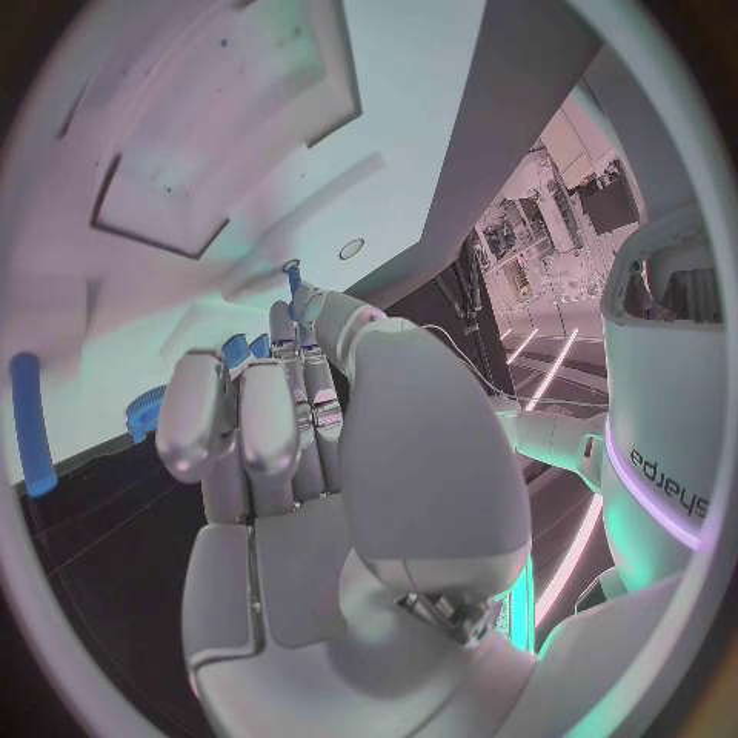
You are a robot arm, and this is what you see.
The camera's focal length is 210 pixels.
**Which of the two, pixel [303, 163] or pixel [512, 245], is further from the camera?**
Pixel [512, 245] is further.

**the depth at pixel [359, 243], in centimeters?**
The camera is 15.7 centimeters from pixel [359, 243].

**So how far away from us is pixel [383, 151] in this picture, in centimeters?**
Its depth is about 8.2 centimeters.

